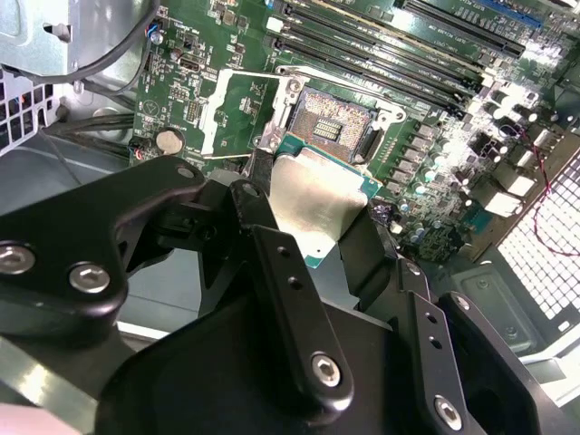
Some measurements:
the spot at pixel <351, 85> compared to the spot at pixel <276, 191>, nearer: spot at pixel <276, 191>
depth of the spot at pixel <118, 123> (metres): 0.288
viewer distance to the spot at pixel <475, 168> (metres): 0.294
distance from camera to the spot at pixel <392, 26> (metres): 0.235
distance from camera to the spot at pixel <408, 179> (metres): 0.301
